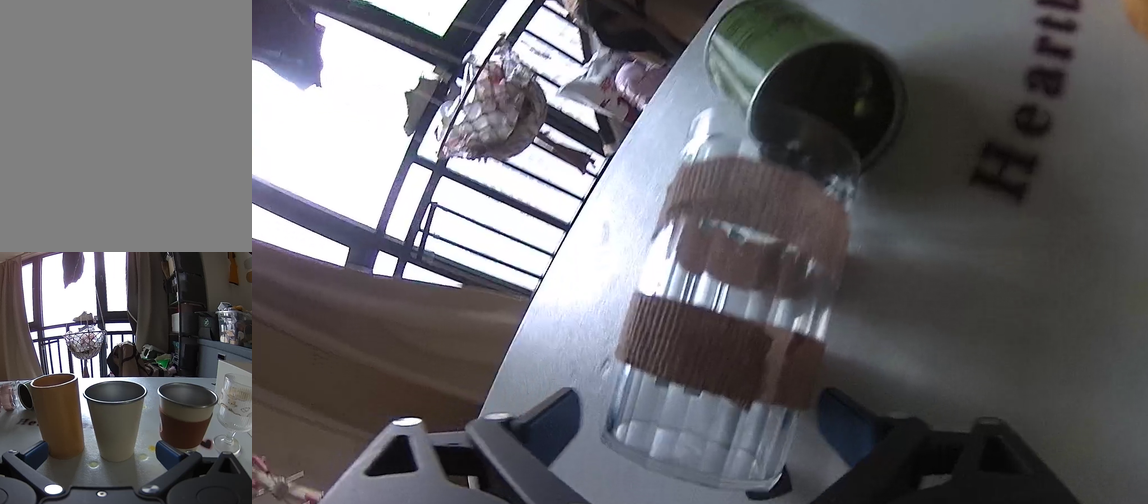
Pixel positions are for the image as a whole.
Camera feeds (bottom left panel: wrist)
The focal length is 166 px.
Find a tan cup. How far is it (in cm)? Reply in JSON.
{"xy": [59, 415], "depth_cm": 21.7}
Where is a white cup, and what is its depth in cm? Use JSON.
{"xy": [115, 420], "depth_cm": 19.9}
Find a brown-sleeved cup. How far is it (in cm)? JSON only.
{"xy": [185, 415], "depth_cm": 17.7}
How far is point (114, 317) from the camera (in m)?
1.865
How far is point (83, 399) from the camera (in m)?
0.458
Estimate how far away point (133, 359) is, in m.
1.016
